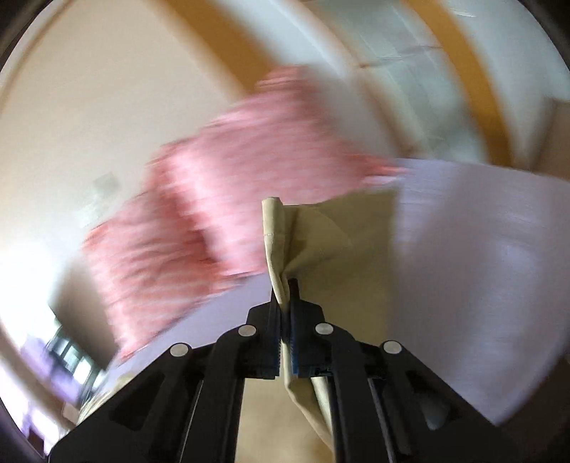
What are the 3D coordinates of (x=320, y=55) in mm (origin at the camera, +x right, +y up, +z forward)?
(119, 576, 537)

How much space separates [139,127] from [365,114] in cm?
73.2

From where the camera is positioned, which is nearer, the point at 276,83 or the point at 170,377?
the point at 170,377

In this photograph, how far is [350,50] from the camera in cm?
73.3

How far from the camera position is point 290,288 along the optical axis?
10.9 cm

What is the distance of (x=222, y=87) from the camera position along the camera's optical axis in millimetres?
537

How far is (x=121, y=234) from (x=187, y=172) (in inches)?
11.96

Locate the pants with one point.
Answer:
(281, 245)

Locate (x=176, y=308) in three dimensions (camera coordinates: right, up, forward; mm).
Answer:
(-276, -196, 493)

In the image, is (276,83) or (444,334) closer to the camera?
(444,334)

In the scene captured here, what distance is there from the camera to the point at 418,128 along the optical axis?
36.90 inches

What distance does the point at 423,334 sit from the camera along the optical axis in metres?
0.138

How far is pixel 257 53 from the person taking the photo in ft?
1.681

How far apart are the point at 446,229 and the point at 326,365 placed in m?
0.235

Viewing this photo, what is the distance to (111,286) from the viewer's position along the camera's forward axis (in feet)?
1.740

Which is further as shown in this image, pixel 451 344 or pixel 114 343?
pixel 114 343

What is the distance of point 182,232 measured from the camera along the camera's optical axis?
0.585m

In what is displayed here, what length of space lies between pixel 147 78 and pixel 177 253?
591 millimetres
